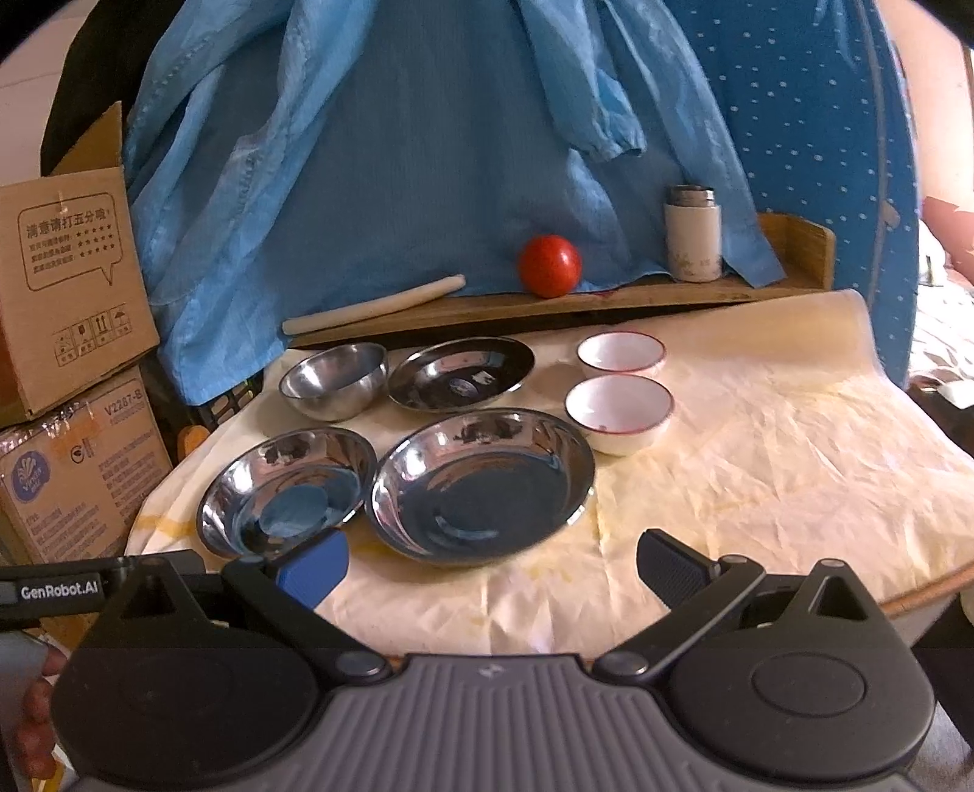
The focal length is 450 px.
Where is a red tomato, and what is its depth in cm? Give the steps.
Location: (549, 266)
Opposite edges: (517, 269), (582, 264)
Span in pixels = sqrt((582 - 517)^2 + (269 - 264)^2) = 65 px
Physical span: about 7.1 cm
Distance = focal length * physical span / span in pixels = 450 * 7.1 / 65 = 49.2 cm
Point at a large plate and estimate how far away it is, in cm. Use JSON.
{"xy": [480, 484], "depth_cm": 33.4}
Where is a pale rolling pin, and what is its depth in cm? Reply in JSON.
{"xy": [374, 311], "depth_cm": 52.1}
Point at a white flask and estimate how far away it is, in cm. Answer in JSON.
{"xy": [693, 234], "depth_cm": 43.5}
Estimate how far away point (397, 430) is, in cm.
43.0
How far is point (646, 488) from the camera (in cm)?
31.1
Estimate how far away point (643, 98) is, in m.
0.39
